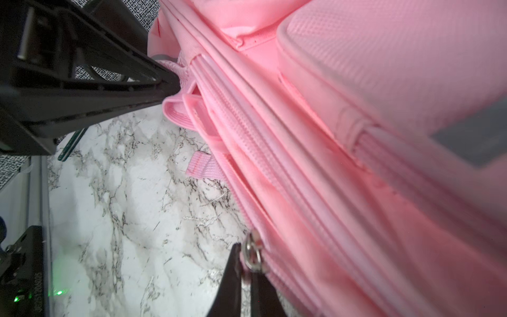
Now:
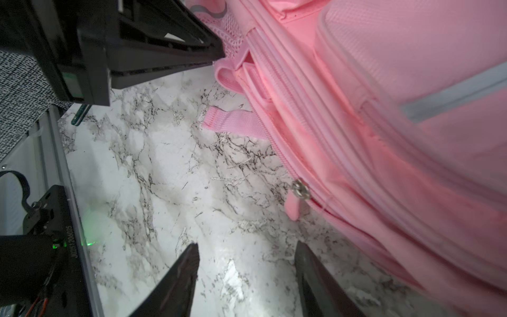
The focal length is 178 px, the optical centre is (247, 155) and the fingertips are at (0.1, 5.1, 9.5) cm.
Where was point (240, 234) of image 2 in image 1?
[210, 286]
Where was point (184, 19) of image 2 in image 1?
[128, 58]
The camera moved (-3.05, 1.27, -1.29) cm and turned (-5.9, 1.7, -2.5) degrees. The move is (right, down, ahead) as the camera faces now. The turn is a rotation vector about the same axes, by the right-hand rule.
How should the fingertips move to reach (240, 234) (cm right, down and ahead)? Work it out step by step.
Same point in image 1: (210, 286)
Lens distortion: small
Without the rotation = (210, 286) rotated by (5.9, -1.7, 2.5) degrees = (202, 259)
Shift in x = 202 − 240 = -38 px
Pixels from centre = 202 − 247 = -45 px
Depth = (focal length × move right − pixels from centre × move ahead) / shift = (178 × (-3.05) − (-45) × (-1.29)) / (-38) = (-542.9 − 58.05) / (-38) = -600.95 / (-38) = 15.8 cm
Right of the camera ≈ -0.6 cm
Down from the camera ≈ 6.6 cm
Offset = (right, down, depth) − fingertips = (-0.6, 6.6, 15.8) − (0.1, 5.1, 9.5) = (-0.7, 1.5, 6.3) cm
If I closed now, would that point be between the fingertips? no
